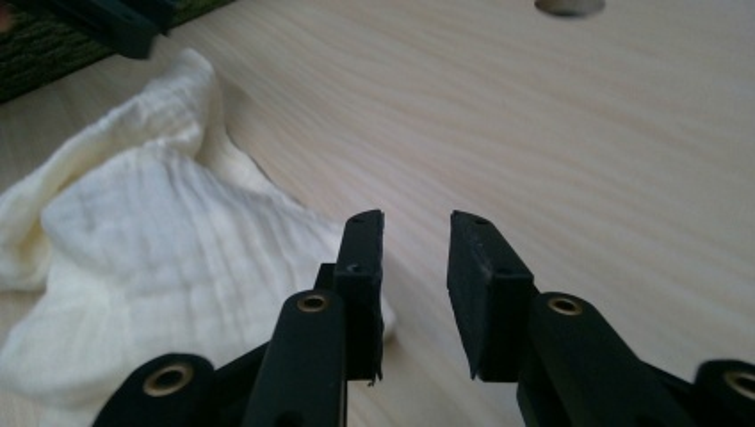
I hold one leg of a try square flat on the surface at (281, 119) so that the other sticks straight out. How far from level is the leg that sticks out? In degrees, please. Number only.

90

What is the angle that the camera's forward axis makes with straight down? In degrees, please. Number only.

38

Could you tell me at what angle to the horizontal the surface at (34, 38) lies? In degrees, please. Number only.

89

